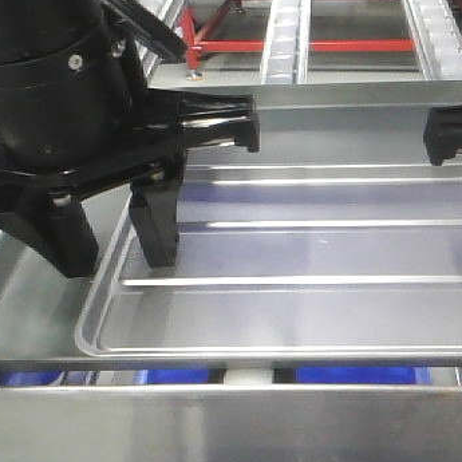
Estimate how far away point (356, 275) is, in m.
0.344
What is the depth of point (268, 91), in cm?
49.8
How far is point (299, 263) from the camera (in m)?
0.352
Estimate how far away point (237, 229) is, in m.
0.376
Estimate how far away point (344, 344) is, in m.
0.307
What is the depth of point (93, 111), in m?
0.266
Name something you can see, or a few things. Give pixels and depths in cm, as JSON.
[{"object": "silver metal tray", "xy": [265, 259], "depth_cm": 35.6}]
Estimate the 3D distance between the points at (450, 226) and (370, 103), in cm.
14.9
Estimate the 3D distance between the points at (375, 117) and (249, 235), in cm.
15.7
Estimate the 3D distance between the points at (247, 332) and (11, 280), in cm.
13.4
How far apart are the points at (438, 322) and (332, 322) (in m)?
0.051
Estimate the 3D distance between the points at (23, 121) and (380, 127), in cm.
26.7
